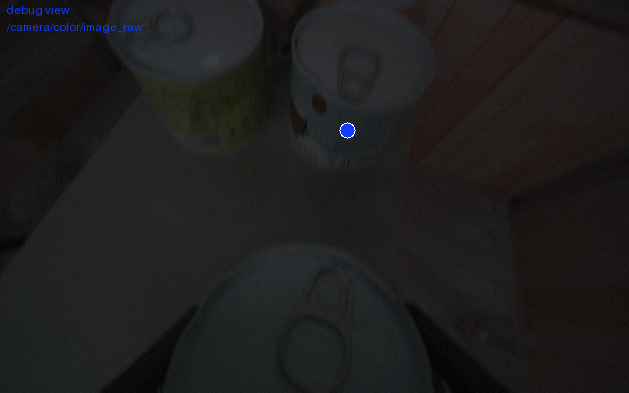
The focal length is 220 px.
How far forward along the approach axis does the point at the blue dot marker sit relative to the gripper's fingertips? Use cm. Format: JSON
{"value_cm": 5.5}
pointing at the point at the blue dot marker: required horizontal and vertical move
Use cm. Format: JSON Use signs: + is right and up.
{"right_cm": 2.7, "up_cm": 6.4}
